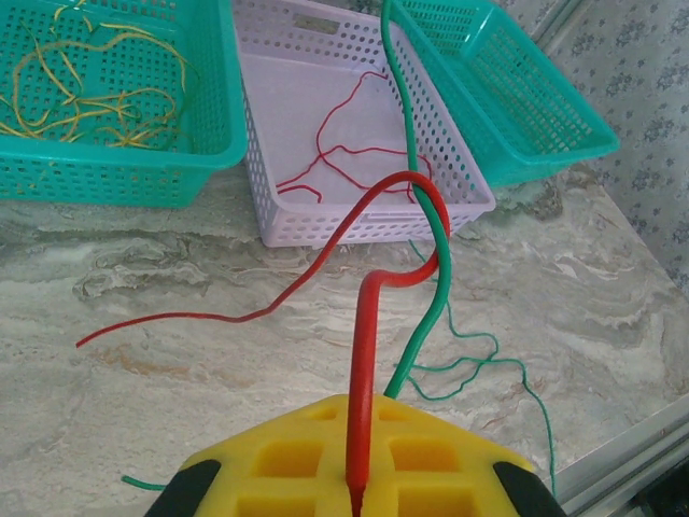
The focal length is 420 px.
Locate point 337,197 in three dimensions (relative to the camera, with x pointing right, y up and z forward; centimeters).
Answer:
(-1.4, 7.1, 49.2)

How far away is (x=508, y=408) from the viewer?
16.92 inches

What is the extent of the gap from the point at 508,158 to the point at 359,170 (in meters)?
0.18

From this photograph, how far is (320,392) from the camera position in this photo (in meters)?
0.37

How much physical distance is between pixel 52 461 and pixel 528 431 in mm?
407

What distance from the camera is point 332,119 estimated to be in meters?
0.56

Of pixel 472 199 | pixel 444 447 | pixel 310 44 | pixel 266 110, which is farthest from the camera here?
pixel 310 44

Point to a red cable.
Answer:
(364, 345)

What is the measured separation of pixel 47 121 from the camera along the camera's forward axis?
401mm

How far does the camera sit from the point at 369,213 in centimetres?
39.2

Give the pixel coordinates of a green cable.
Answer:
[435,302]

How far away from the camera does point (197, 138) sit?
435 mm

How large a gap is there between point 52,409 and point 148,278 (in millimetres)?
119

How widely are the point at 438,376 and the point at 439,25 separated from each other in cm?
58.4

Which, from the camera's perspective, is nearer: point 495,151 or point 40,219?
point 40,219

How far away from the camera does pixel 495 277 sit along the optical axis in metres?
0.52

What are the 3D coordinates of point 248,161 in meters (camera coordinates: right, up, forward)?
(-0.106, 0.103, 0.441)

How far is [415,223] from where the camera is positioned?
1.471ft
